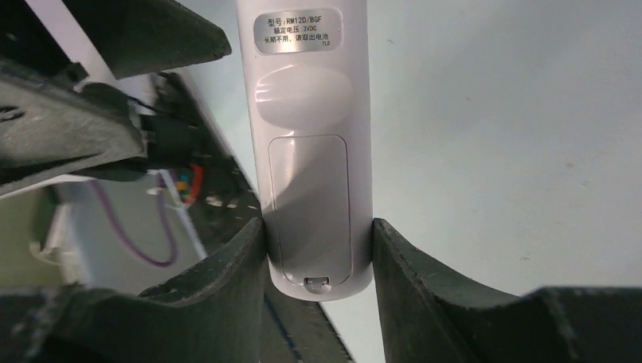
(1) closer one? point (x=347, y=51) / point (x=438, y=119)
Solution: point (x=347, y=51)
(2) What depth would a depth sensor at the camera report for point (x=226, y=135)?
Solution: about 0.400m
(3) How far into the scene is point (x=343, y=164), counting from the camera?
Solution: about 0.119m
